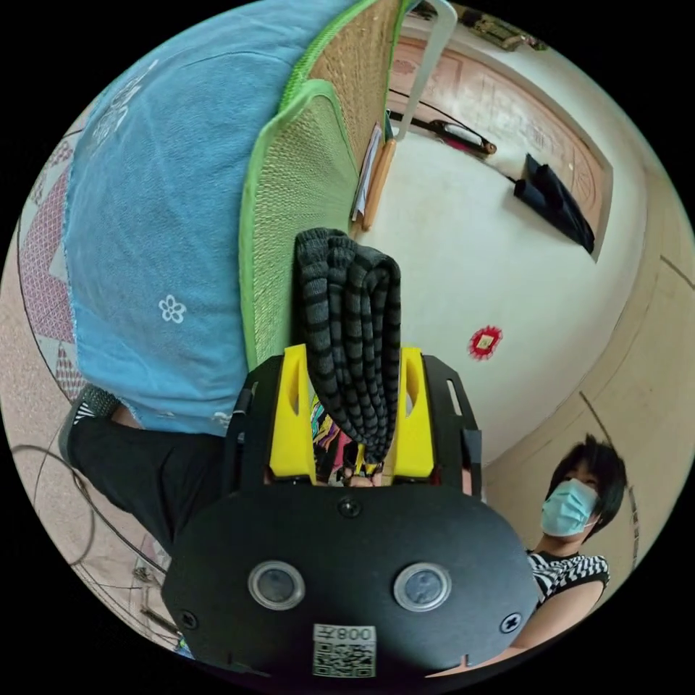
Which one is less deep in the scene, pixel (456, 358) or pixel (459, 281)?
Pixel (459, 281), I think.
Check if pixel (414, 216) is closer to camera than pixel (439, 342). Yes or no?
yes
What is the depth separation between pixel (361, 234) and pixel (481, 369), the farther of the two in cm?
Pixel (481, 369) sits 48.5 centimeters further back.
